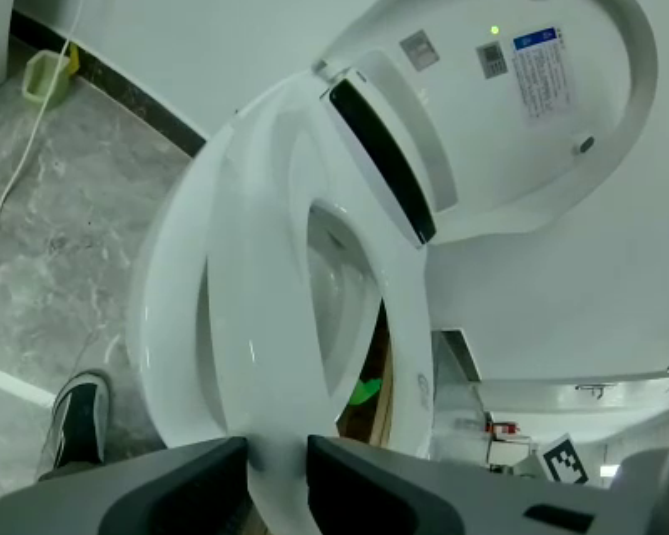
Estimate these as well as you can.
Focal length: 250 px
depth at pixel (382, 139) ... 38 cm
further back: pixel (464, 244) or pixel (106, 159) ... pixel (464, 244)
measured depth of pixel (196, 283) ... 20 cm
